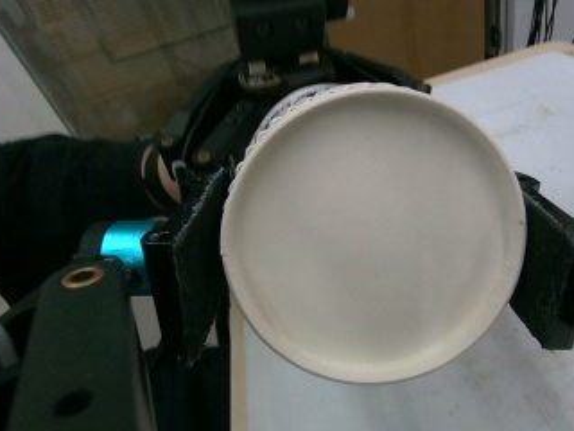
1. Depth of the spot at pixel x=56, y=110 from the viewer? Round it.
251 cm.
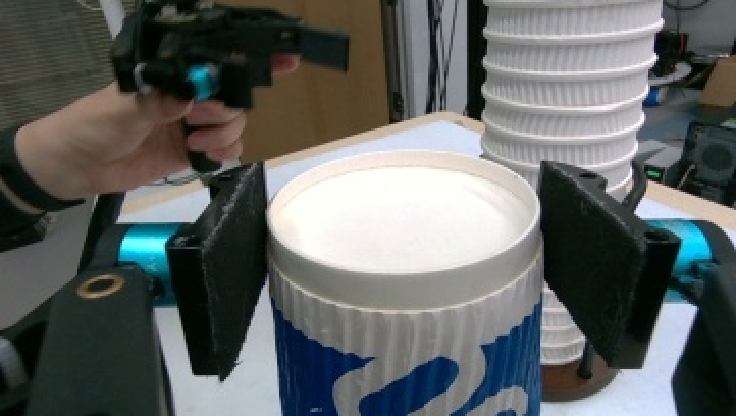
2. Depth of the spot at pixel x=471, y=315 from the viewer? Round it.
8 cm.
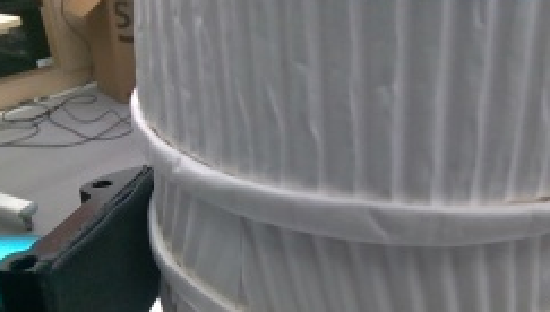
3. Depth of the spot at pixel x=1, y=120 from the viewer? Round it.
237 cm.
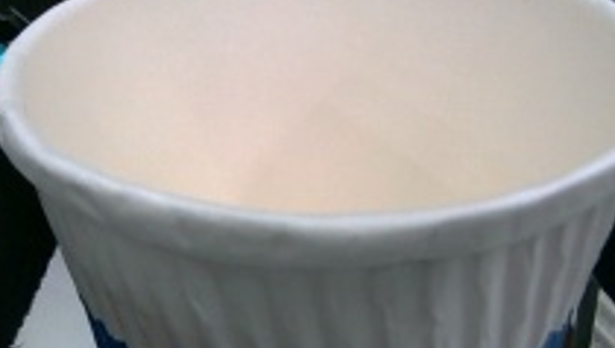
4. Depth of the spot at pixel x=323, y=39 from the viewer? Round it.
10 cm.
